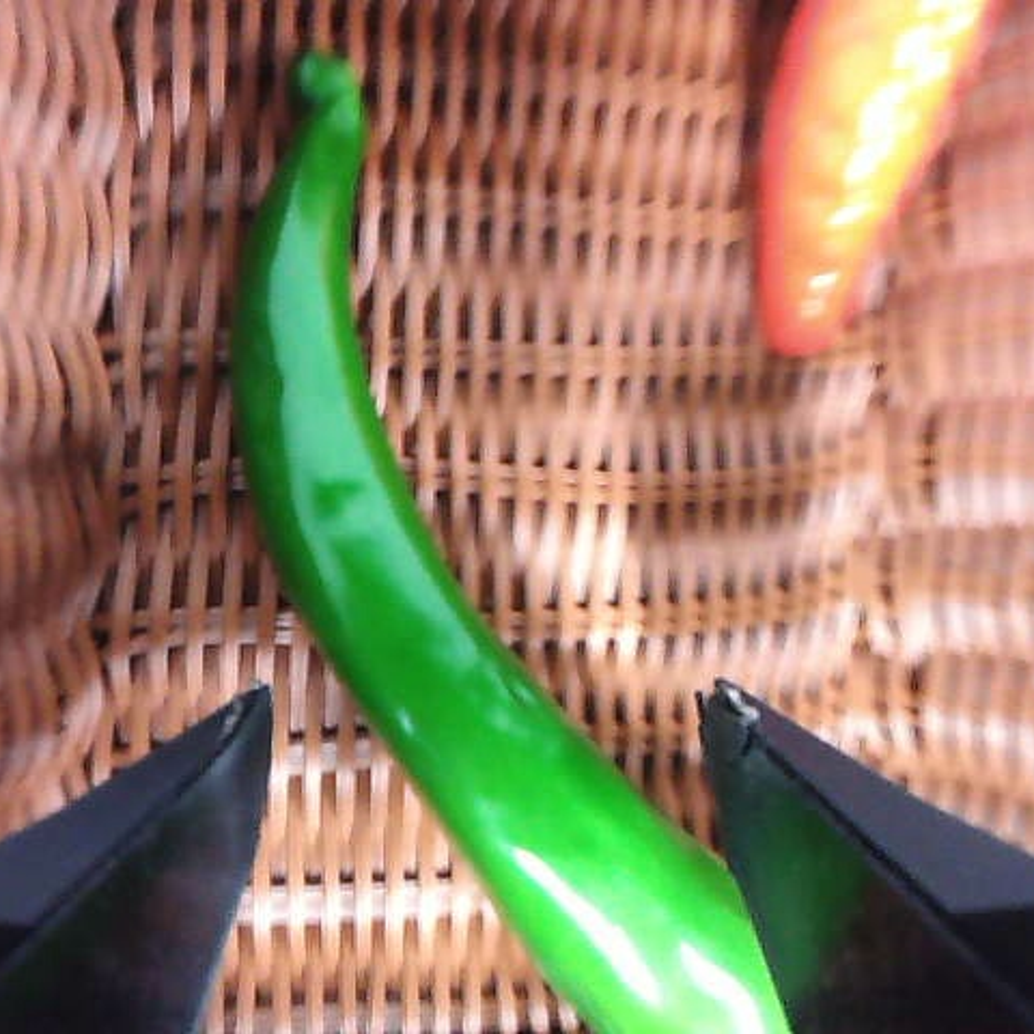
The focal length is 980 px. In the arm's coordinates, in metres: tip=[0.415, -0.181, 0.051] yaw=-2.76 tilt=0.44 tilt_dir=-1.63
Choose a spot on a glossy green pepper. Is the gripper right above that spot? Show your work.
Glossy green pepper: pixel (434, 671)
Where the gripper would land: (489, 715)
Gap right in the image ≈ -0.007 m
Gap up in the image ≈ 0.006 m
Image right, in the arm's axes = (cos(yaw), sin(yaw)) = (cos(-2.76), sin(-2.76)) = (-0.928, -0.372)
Image up, in the arm's axes = (-sin(yaw), cos(yaw)) = (0.372, -0.928)
Move = gap right × image right + gap up × image up = -0.007 × (-0.928, -0.372) + 0.006 × (0.372, -0.928) = (0.009, -0.003) m
Goal = tip + move = (0.415, -0.181) + (0.009, -0.003) = (0.424, -0.184) m
Length of the move = √(0.009² + (-0.003)²) = 0.009 m
Lined up (within 0.02 m)? 0.009 < 0.02, so yes
